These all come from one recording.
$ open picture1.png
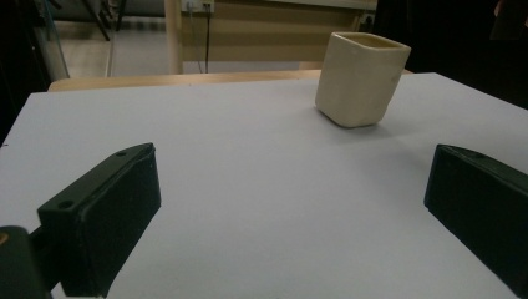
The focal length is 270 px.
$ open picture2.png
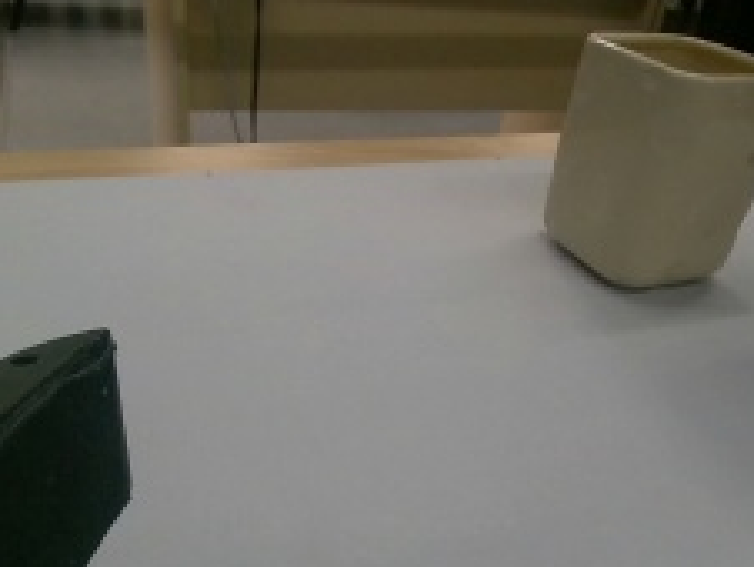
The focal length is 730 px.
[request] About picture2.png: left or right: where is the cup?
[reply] right
